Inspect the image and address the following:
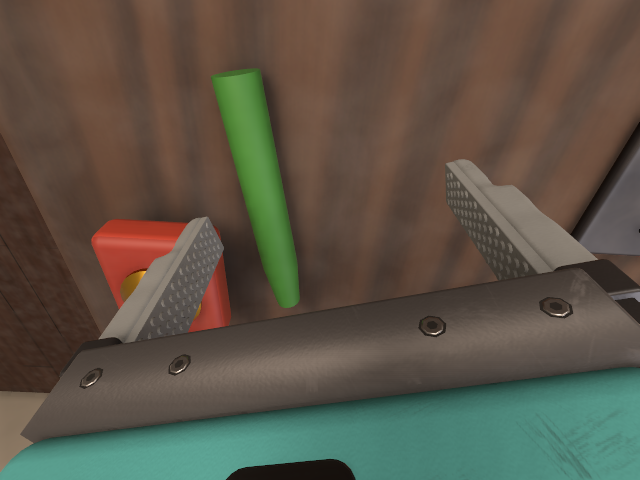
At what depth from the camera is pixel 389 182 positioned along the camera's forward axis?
0.233 meters

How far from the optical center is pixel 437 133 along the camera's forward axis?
0.698 feet

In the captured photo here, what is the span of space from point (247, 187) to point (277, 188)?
2.0 centimetres

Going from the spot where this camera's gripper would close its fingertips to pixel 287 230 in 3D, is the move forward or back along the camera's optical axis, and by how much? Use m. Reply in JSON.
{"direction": "forward", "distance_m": 0.082}

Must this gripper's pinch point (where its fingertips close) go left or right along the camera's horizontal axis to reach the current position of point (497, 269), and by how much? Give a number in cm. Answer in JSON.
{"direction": "right", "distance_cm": 5.5}

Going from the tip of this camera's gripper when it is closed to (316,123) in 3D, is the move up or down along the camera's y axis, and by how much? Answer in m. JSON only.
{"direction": "up", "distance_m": 0.062}

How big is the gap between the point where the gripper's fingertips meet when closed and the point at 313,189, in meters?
0.088

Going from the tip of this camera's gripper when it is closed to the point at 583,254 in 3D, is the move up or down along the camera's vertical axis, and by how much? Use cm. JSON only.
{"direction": "down", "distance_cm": 1.8}

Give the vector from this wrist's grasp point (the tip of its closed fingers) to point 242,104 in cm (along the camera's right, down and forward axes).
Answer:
(-4.5, -6.0, 2.6)

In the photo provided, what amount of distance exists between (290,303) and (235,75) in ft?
0.575

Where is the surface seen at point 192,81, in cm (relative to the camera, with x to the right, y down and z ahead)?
(-7.8, -9.7, 19.6)

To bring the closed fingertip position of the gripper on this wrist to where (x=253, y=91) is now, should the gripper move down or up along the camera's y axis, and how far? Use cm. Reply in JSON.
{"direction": "up", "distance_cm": 6.8}

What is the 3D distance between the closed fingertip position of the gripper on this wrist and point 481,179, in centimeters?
6.7

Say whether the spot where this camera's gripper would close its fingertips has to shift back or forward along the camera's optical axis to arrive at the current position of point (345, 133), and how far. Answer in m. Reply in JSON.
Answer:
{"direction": "forward", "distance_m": 0.061}

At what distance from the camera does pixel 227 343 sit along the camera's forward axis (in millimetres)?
67

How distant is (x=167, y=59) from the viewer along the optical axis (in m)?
0.189

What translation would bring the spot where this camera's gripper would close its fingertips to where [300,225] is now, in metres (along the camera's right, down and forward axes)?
(-0.018, 0.003, 0.103)

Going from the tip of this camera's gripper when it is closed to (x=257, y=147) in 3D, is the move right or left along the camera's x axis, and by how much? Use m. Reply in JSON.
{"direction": "left", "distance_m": 0.040}

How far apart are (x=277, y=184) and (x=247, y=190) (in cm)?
2.0

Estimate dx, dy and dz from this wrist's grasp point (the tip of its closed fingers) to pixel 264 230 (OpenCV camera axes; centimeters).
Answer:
(-4.1, 0.8, 7.3)
